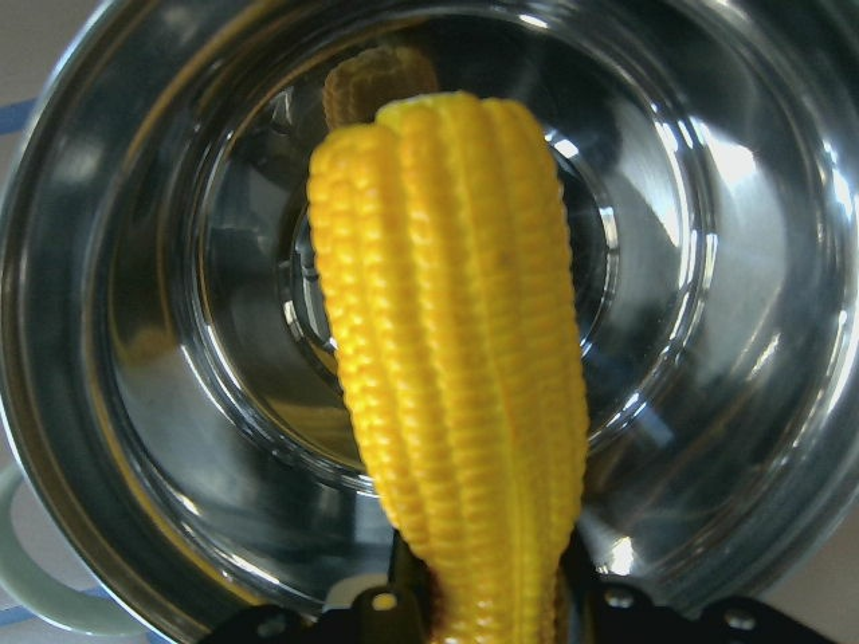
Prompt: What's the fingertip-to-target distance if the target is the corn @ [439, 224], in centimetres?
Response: 9.5

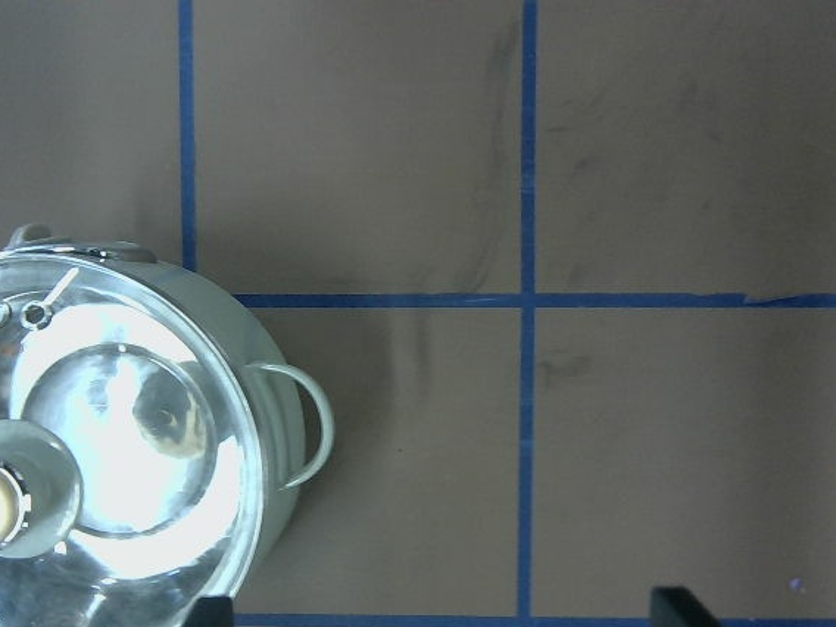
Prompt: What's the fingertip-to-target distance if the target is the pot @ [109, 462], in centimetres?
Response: 31.9

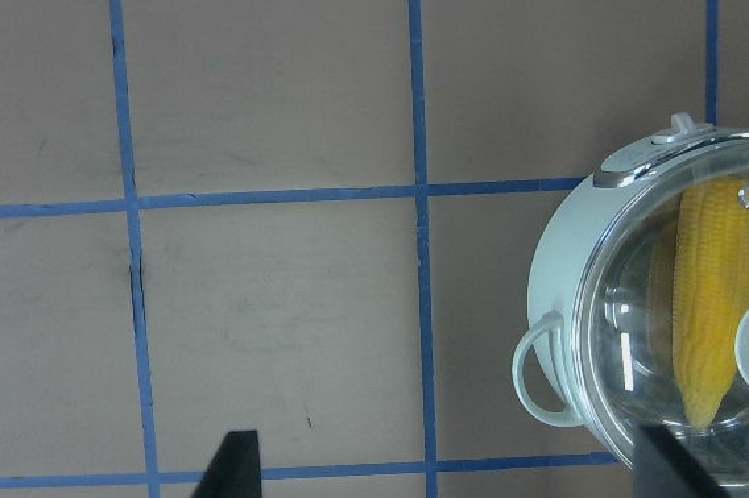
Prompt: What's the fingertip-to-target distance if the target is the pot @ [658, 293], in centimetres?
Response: 34.3

